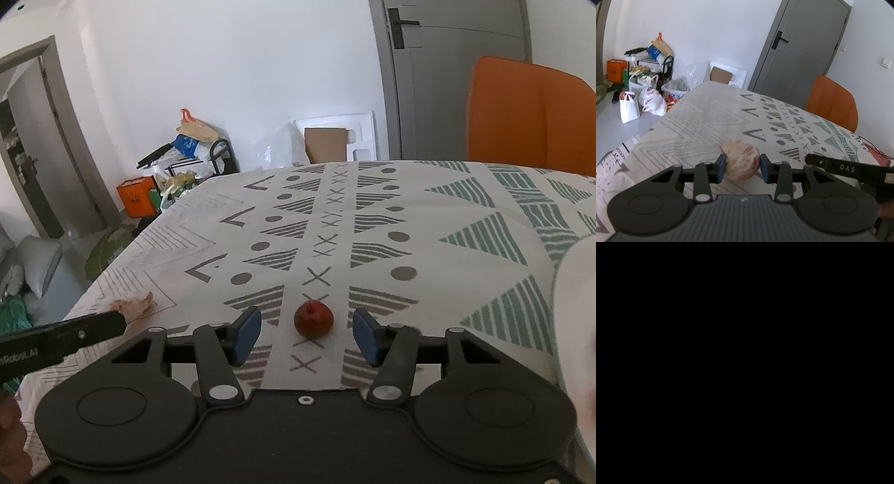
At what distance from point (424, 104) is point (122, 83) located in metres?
2.129

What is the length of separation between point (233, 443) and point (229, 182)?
16.34 inches

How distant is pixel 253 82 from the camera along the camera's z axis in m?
1.412

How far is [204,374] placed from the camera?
6.3 cm

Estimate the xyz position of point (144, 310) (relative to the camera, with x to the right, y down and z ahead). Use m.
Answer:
(-0.144, 0.057, 0.215)

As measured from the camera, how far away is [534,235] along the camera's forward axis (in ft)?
0.628

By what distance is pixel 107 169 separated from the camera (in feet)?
6.639

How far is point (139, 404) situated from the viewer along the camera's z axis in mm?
46

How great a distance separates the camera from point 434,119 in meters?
1.285

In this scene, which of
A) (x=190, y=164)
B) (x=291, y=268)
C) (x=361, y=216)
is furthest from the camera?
(x=190, y=164)

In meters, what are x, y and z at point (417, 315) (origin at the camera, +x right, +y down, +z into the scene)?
(0.073, 0.045, 0.168)

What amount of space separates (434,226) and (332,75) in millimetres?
1399

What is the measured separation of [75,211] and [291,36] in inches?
106.95

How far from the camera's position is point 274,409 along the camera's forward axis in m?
0.052

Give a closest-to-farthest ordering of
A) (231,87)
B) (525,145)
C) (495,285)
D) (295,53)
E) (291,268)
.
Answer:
(495,285) → (291,268) → (525,145) → (295,53) → (231,87)

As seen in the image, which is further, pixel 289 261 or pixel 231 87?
pixel 231 87

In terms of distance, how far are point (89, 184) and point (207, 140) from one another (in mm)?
1561

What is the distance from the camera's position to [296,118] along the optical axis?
1.512 metres

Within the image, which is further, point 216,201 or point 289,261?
point 216,201

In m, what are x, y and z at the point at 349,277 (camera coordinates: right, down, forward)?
(0.032, 0.022, 0.202)

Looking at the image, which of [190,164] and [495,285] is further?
[190,164]

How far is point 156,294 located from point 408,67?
1.492m

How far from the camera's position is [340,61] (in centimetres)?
123.7
